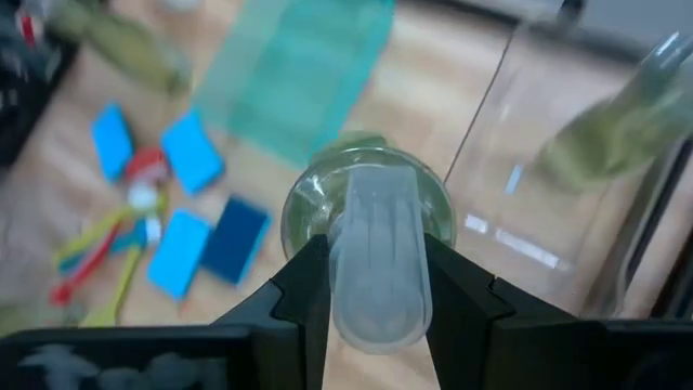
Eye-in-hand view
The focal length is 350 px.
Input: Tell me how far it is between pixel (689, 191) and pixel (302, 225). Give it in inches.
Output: 17.2in
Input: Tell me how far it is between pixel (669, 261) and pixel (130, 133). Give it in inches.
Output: 28.5in
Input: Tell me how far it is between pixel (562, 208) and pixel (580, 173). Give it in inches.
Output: 2.5in
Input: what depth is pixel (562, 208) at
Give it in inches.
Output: 15.3in
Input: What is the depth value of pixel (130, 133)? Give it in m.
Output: 0.560m
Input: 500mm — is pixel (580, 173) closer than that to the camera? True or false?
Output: true
